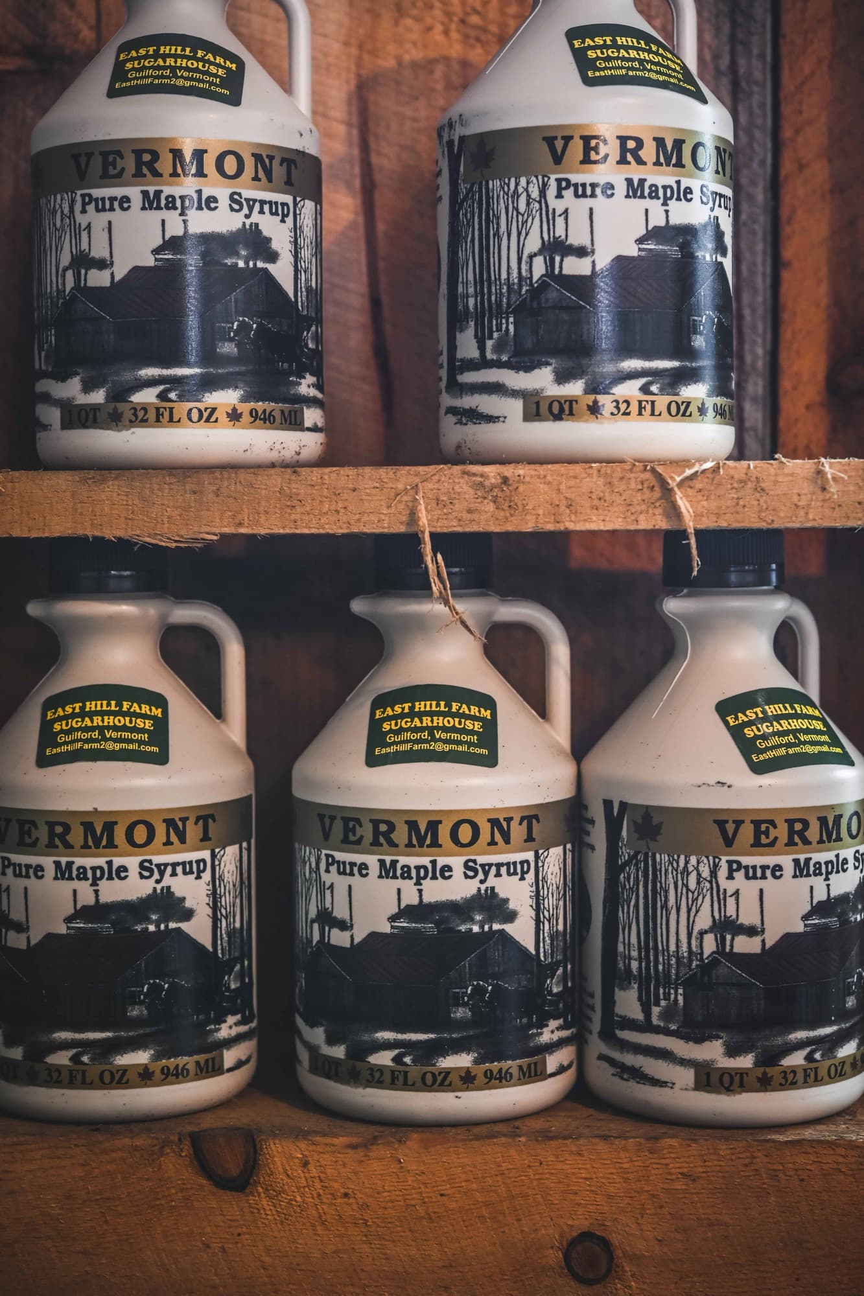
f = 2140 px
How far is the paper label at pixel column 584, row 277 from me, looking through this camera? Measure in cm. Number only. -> 76.9
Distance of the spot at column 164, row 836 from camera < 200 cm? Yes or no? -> Yes
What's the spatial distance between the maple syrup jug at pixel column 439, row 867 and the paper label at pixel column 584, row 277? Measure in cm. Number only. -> 22.1
